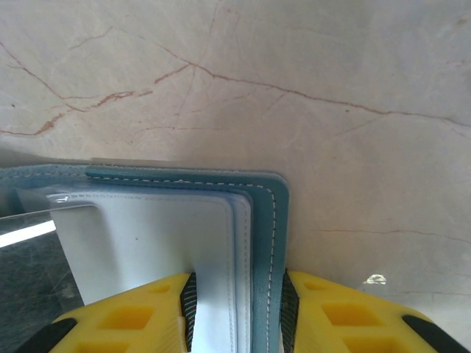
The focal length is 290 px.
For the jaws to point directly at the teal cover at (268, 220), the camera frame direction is up.
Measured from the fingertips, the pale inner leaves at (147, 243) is 3.2 cm away.
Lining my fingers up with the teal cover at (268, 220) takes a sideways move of 0.9 cm right.
